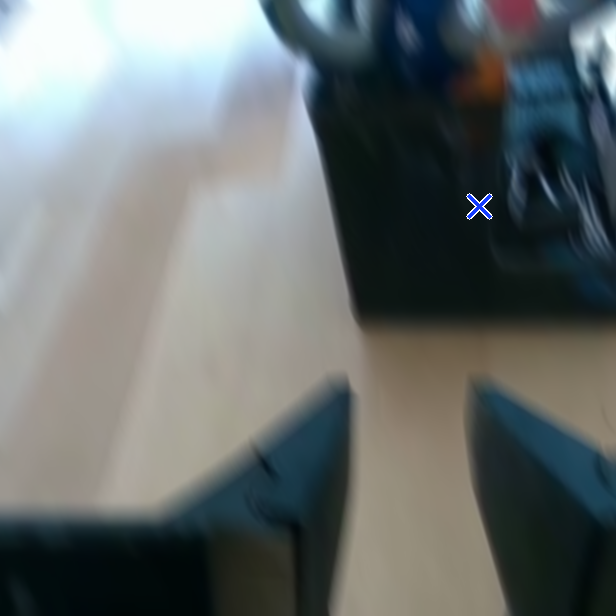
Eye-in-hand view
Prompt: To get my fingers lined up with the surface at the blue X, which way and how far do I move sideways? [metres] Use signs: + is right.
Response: 0.027

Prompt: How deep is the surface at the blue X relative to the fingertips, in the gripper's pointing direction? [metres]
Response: 0.079

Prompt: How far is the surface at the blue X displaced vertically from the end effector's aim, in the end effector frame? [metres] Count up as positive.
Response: 0.027

